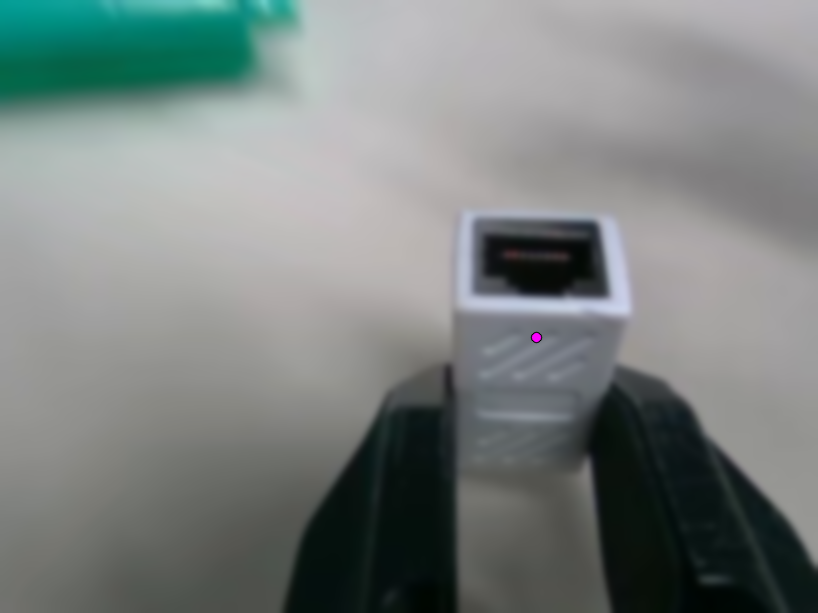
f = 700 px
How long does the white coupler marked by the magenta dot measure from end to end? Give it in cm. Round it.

4 cm or so.

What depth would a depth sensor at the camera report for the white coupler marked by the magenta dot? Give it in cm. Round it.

8 cm from the camera.

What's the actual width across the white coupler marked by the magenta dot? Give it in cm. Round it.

2 cm

